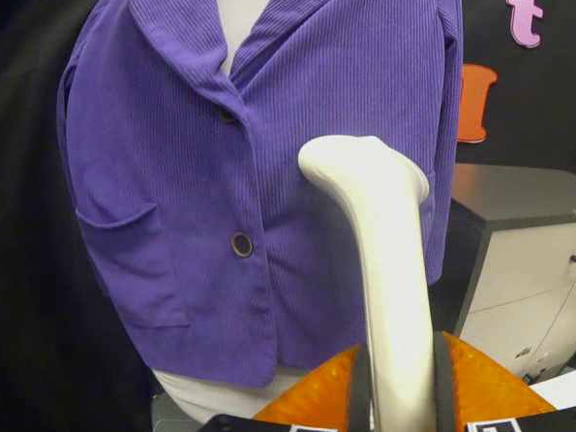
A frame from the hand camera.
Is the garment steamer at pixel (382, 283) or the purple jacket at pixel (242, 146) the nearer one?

the garment steamer

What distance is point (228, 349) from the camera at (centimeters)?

31.7 centimeters

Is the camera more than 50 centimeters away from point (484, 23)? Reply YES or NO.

YES

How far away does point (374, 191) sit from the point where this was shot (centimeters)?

14.9 centimeters

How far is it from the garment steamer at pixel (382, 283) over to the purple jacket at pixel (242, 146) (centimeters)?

18.2 centimeters

